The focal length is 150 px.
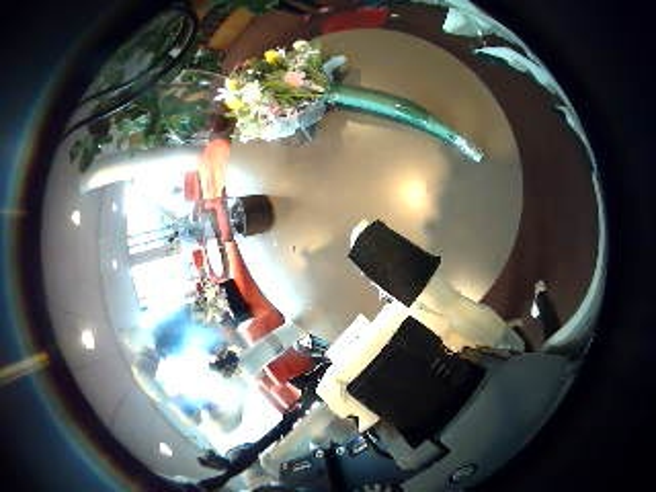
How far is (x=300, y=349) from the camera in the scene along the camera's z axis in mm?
649

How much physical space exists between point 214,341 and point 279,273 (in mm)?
276

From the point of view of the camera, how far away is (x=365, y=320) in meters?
0.324

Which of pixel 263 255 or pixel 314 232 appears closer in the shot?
pixel 314 232

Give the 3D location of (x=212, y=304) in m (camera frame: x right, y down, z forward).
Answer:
(-0.267, 0.150, 0.307)

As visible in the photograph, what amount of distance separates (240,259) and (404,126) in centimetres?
119.9

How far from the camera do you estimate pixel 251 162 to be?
45.8 centimetres

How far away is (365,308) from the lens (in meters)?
0.316

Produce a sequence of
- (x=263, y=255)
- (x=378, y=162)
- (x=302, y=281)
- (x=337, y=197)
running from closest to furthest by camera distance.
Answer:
(x=378, y=162) < (x=337, y=197) < (x=302, y=281) < (x=263, y=255)

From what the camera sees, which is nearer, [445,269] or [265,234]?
[445,269]

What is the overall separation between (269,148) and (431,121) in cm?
39.9

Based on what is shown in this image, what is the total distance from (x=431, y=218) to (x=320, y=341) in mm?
595

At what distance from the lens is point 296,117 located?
0.819 ft

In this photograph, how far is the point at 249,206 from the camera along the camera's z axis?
0.380 metres

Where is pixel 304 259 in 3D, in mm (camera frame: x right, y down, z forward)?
(-49, 45, 398)

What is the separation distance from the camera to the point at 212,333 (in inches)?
11.35

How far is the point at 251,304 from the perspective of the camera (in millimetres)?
1149

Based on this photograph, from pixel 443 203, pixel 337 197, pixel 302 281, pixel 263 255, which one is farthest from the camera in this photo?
pixel 263 255

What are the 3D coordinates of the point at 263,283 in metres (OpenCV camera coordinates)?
(-0.237, 0.166, 0.581)

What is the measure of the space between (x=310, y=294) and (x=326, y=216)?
0.223 meters

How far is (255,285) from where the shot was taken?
3.838 ft

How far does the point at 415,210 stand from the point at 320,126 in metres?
0.253

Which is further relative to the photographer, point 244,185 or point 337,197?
point 244,185
